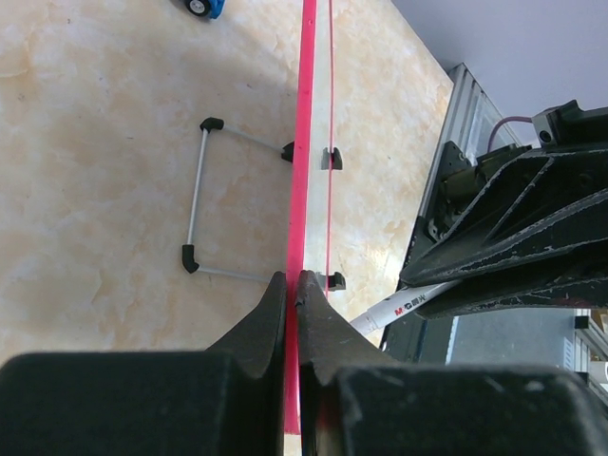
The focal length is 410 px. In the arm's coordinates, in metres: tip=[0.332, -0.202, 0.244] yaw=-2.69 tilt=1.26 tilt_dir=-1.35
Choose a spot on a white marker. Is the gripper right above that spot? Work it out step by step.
White marker: pixel (409, 298)
Spot straight below the gripper: (131, 326)
Gap right in the picture ~ 0.055 m
Gap up in the picture ~ -0.002 m
Picture right, in the arm's axes = (cos(yaw), sin(yaw)) = (cos(-2.69), sin(-2.69)) = (-0.900, -0.436)
Picture up, in the arm's axes = (-sin(yaw), cos(yaw)) = (0.436, -0.900)
Move = gap right * picture right + gap up * picture up = 0.055 * (-0.900, -0.436) + (-0.002) * (0.436, -0.900) = (-0.050, -0.022) m
New position = tip + move = (0.332, -0.202) + (-0.050, -0.022) = (0.282, -0.224) m
Distance to move = sqrt((-0.050)**2 + (-0.022)**2) = 0.055 m
Lined up (within 0.02 m)? 0.055 >= 0.02, so no
